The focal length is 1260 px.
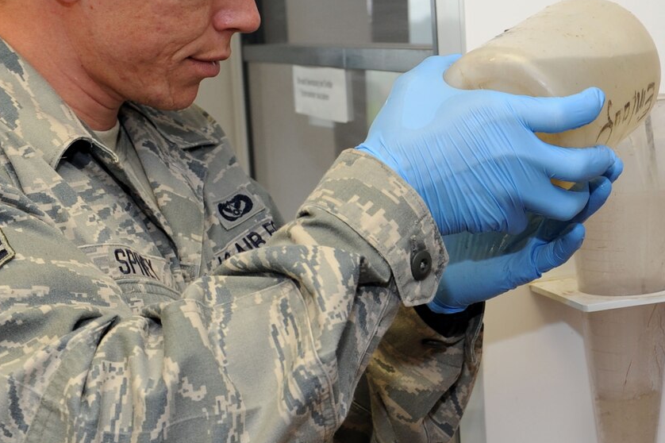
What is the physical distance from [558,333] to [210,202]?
1.25 feet

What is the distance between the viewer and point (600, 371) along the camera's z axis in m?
1.28

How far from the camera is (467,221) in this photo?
944 mm

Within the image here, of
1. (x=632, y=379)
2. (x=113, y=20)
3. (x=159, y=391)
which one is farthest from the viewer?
(x=632, y=379)

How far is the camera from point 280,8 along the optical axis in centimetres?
221

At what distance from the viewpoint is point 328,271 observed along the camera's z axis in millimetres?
829

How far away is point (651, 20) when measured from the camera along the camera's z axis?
1280 millimetres

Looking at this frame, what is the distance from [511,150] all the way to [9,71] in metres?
0.42

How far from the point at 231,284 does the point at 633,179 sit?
0.49 metres

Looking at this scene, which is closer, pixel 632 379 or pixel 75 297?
pixel 75 297

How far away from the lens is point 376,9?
1.65 meters

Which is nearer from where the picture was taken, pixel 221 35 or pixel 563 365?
pixel 221 35

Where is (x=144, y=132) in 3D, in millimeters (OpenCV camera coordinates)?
(-172, -83, 1207)

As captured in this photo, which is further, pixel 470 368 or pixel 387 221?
pixel 470 368

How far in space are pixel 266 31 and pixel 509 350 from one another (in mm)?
1150

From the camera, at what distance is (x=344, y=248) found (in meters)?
0.84

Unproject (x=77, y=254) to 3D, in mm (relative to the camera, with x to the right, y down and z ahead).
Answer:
(-181, 23, 938)

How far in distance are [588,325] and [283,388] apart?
0.55 metres

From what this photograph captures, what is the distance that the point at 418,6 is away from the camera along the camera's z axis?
1.44 metres

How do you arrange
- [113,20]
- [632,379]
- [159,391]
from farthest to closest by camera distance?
[632,379]
[113,20]
[159,391]

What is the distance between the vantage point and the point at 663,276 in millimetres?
1210

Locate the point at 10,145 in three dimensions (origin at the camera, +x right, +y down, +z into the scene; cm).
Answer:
(-24, -6, 100)

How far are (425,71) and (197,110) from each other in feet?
1.22
